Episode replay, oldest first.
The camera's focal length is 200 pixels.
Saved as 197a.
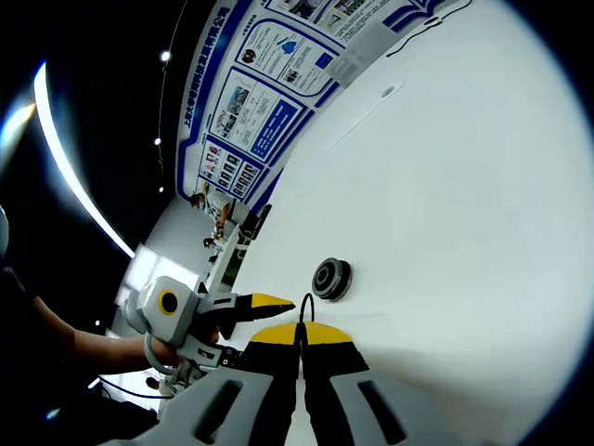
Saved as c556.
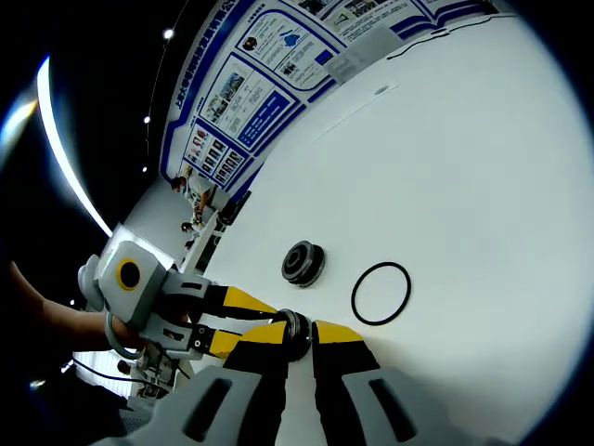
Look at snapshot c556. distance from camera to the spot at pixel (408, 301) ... 9.6 cm
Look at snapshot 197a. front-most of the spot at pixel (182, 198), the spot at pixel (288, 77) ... the spot at pixel (288, 77)
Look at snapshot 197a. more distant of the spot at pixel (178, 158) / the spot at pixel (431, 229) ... the spot at pixel (178, 158)
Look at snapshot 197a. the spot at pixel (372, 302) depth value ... 14.3 cm
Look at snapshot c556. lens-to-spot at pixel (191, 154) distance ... 301.9 cm
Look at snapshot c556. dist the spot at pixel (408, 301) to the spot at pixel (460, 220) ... 6.0 cm
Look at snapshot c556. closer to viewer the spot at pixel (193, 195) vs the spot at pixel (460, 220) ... the spot at pixel (460, 220)
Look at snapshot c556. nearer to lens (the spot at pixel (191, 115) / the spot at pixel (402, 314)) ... the spot at pixel (402, 314)
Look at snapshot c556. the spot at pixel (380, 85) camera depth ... 35.3 cm
